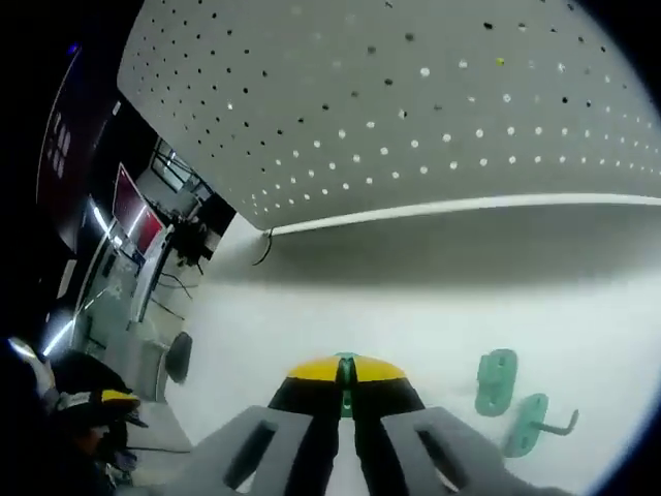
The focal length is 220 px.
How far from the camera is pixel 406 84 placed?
0.106 m

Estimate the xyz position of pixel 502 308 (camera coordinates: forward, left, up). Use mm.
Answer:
(123, -114, -39)

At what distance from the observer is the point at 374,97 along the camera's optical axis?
0.121 meters

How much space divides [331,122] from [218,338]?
12.32 inches

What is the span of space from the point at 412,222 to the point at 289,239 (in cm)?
17.3

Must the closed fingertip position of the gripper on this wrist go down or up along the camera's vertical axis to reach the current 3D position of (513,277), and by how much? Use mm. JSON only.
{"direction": "up", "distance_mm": 38}

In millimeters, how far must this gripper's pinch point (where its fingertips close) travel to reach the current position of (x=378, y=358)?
39

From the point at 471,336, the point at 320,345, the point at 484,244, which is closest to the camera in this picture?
the point at 471,336

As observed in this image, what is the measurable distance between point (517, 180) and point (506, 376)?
0.497 feet

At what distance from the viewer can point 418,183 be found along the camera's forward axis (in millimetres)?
178

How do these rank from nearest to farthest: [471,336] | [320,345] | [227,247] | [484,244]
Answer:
[471,336], [484,244], [320,345], [227,247]

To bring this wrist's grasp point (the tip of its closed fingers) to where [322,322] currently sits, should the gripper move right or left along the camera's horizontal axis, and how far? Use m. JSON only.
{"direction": "left", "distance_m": 0.031}

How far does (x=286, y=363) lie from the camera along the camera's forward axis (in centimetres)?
19.1

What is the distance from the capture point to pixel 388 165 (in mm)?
172

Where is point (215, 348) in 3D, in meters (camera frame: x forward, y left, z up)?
(0.261, 0.189, -0.140)

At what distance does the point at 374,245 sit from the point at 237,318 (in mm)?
211

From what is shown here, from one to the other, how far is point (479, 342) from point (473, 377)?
2.5 centimetres

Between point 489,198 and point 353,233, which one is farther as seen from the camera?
point 353,233

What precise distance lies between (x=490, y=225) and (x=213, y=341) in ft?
1.254

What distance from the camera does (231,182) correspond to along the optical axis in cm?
24.4

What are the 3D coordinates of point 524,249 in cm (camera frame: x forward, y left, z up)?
(13.2, -14.6, 0.4)

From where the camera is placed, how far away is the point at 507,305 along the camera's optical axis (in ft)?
0.398

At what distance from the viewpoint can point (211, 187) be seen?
26.5 centimetres

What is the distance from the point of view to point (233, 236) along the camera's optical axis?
43.4 centimetres

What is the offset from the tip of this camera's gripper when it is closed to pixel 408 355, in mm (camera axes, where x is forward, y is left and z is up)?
(15, -36, -19)

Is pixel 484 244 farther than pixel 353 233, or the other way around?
pixel 353 233

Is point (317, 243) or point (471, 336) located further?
point (317, 243)
